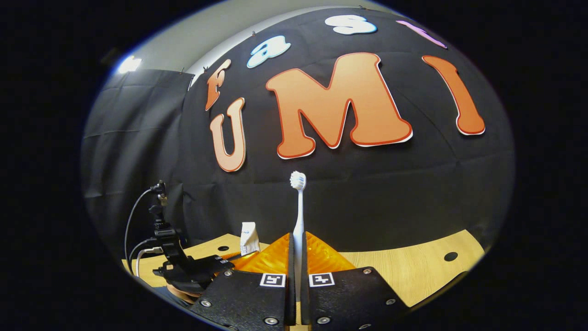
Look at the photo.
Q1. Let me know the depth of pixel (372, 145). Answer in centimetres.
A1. about 30.5 centimeters

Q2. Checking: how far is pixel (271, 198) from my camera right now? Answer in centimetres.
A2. about 50.5 centimeters

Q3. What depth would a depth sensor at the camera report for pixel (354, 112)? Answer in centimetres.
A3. about 29.8 centimeters

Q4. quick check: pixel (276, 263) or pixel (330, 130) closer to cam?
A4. pixel (276, 263)

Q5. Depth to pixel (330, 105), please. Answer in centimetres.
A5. about 32.2 centimeters

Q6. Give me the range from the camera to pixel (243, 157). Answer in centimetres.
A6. about 52.6 centimeters

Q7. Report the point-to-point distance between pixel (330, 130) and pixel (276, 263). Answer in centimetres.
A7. about 34.1 centimeters

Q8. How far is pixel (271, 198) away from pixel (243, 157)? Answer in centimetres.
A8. about 19.9 centimeters

